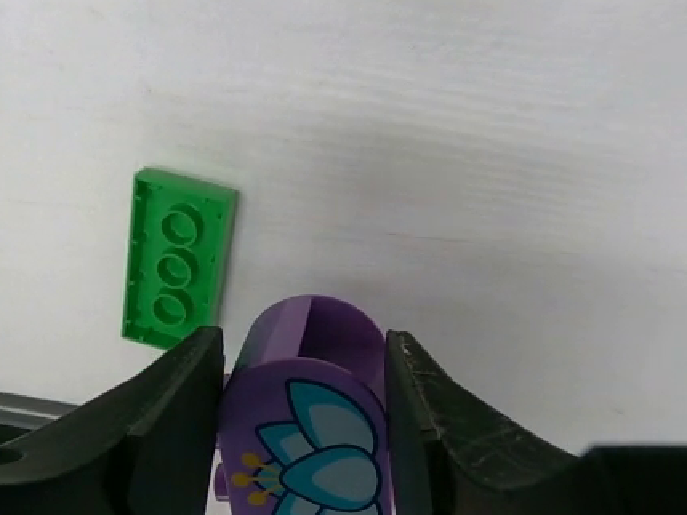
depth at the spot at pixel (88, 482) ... 6.7 cm
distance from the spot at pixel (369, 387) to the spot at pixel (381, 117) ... 9.3 cm
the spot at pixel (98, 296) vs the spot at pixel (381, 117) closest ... The spot at pixel (381, 117)
